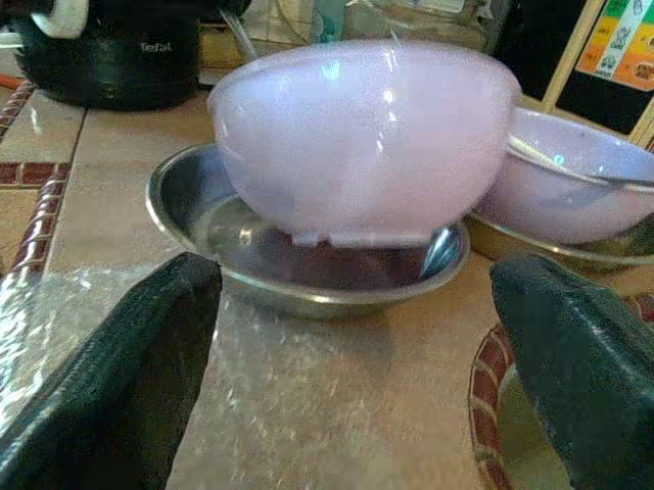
The offset in depth of the spot at (420, 408) relative to the spot at (156, 282) is 0.083 m.
The camera's distance to the spot at (459, 27) is greater than its distance to the tilted bowl @ (358, 134) by 0.207 m.
Checking the spot at (499, 448) against the spot at (201, 172), the one with less depth is the spot at (499, 448).
